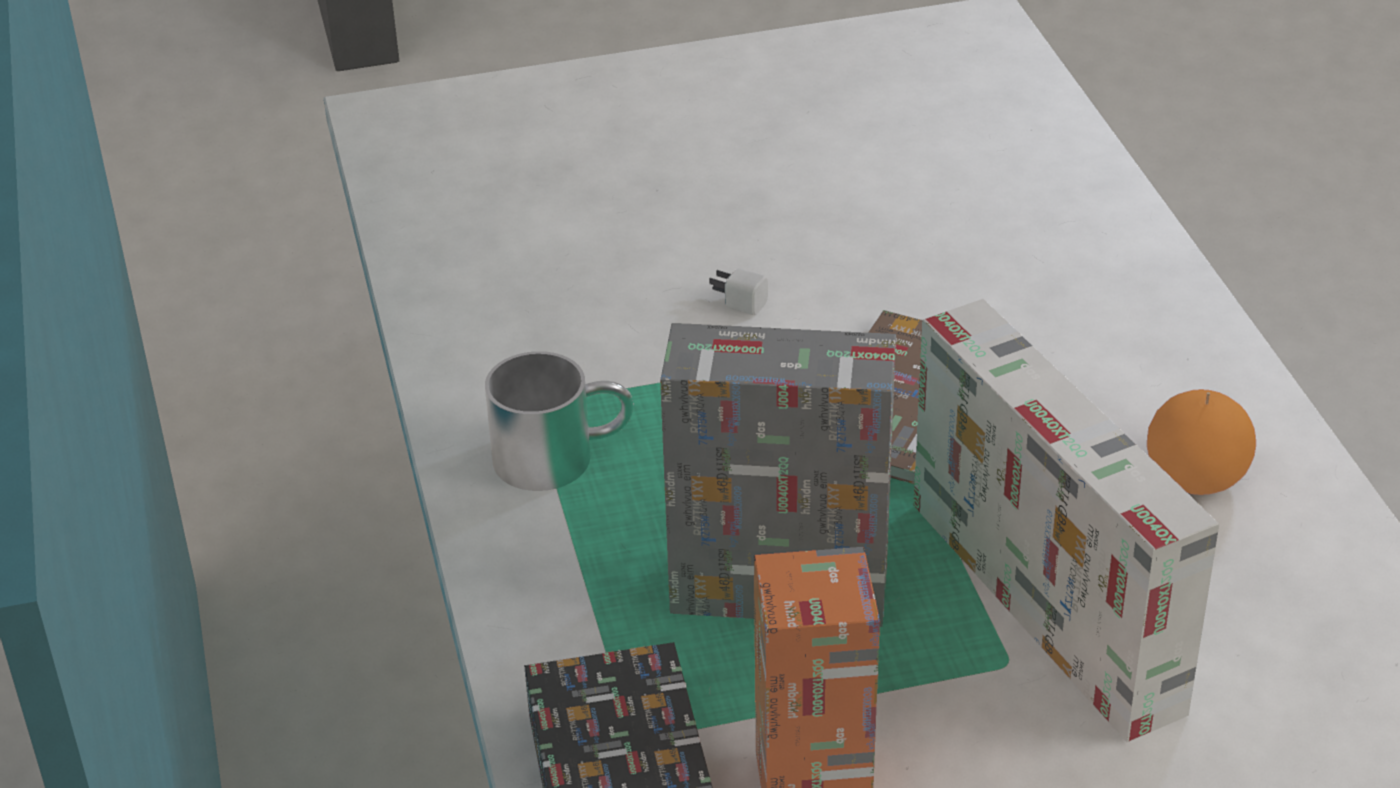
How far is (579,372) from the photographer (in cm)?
179.9

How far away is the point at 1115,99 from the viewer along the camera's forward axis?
3.38 meters

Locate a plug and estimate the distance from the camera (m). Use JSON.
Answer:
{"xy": [742, 290], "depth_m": 1.964}

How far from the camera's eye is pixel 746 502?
5.325ft

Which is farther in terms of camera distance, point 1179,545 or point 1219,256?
point 1219,256

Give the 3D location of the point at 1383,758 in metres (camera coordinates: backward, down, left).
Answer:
(-1.578, 0.247, -0.464)

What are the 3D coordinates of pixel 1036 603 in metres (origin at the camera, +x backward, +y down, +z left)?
(-1.650, 0.149, -0.239)

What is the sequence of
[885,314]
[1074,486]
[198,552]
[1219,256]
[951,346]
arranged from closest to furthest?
1. [1074,486]
2. [951,346]
3. [885,314]
4. [198,552]
5. [1219,256]

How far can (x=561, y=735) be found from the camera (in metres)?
1.54

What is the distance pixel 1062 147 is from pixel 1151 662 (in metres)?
0.74

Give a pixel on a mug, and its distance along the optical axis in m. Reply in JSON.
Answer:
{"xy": [550, 434], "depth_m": 1.776}

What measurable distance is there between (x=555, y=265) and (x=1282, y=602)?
70.3 centimetres

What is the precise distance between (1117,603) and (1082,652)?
7.9 centimetres

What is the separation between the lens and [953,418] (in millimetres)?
1678

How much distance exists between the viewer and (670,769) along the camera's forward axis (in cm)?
151.6

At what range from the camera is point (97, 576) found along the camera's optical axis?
4.536 feet

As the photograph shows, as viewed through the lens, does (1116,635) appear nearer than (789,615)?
No

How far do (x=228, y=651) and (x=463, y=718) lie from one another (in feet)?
0.94

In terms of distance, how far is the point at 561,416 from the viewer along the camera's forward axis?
177.1cm
